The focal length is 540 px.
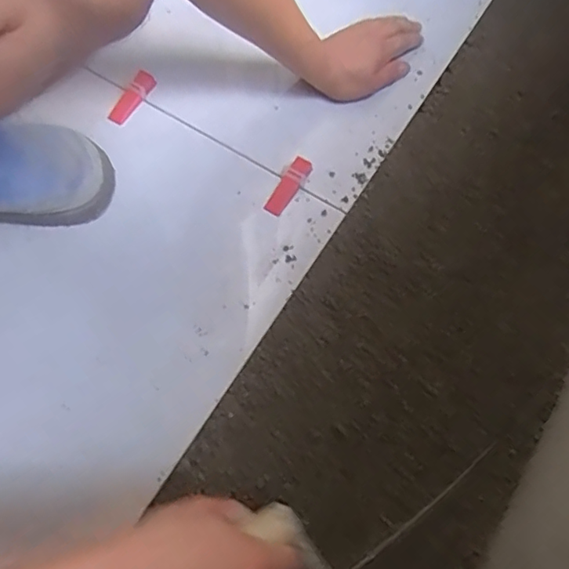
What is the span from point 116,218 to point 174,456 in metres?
0.263

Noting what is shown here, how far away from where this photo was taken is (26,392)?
0.524 metres

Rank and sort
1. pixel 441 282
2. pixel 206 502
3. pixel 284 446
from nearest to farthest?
pixel 206 502 < pixel 284 446 < pixel 441 282

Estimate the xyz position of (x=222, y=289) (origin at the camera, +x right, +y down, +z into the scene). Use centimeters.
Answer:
(-6.5, 0.5, 56.3)

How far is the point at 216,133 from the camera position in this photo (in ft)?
2.095

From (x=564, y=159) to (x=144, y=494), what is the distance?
1.941 ft

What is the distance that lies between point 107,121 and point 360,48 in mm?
307

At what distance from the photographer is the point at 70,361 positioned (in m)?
0.535

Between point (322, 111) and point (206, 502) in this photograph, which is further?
point (322, 111)

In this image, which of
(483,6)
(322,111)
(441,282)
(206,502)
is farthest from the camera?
(483,6)

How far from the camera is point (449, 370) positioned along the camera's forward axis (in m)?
0.547

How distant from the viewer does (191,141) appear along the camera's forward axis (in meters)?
0.635

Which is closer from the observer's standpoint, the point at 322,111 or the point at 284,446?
the point at 284,446

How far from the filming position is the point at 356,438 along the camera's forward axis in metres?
0.512

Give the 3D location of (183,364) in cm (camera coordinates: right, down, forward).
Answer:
(-9.9, 7.9, 53.2)

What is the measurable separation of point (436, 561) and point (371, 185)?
0.382 meters

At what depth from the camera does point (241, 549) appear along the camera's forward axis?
348mm

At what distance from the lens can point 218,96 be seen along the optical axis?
2.186 ft

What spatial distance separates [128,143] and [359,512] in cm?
47.0

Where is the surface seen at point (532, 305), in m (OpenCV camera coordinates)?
(0.265, 0.022, 0.580)

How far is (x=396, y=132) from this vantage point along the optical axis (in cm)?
63.7

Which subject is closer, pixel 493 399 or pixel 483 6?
pixel 493 399

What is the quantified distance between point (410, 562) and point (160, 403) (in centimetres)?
26.9
